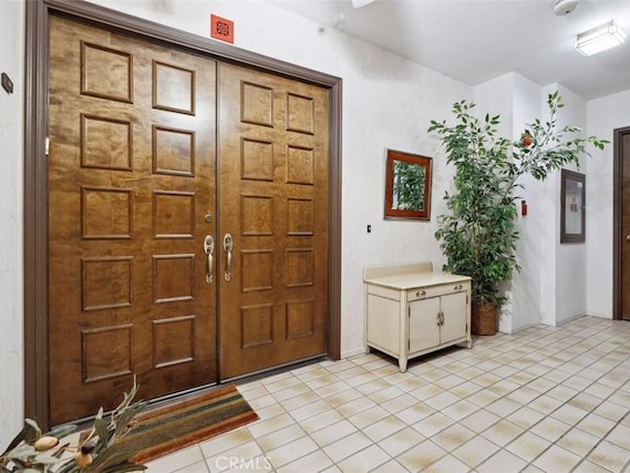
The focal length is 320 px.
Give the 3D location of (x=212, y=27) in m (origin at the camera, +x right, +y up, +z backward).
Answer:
(-0.68, 1.40, -2.18)

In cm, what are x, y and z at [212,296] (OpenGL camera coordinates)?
(-71, -42, -227)

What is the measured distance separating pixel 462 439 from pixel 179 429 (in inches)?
60.5

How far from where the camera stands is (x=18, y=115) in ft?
5.36

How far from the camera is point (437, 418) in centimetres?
187

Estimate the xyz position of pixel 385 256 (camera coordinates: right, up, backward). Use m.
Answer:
(0.67, -0.19, -3.00)

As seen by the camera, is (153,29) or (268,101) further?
(268,101)

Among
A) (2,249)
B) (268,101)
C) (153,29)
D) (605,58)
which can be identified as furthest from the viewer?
(605,58)

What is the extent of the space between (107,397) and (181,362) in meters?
0.42

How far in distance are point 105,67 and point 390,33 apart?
214 cm

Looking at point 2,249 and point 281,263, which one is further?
point 281,263

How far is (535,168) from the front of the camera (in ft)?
10.1

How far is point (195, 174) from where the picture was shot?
2.19 meters

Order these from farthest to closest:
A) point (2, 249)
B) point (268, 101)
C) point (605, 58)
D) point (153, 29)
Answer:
point (605, 58)
point (268, 101)
point (153, 29)
point (2, 249)

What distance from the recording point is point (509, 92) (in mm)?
3343

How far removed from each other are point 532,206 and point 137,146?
3830 mm

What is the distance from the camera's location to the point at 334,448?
1.64 m

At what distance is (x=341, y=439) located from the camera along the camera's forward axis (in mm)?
1709

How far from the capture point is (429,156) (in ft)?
10.8

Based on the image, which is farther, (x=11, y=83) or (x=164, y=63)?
(x=164, y=63)

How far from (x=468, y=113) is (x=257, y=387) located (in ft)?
11.7

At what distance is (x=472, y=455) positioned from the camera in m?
1.55

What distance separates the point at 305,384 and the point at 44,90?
235 centimetres
